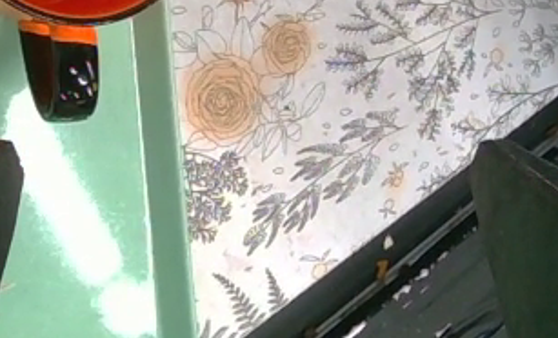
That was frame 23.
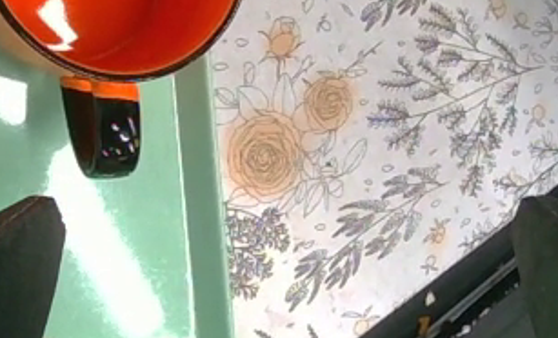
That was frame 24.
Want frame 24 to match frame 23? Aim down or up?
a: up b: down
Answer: b
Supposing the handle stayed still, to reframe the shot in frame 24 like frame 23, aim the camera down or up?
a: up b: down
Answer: b
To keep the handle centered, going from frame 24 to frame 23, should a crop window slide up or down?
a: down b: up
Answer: b
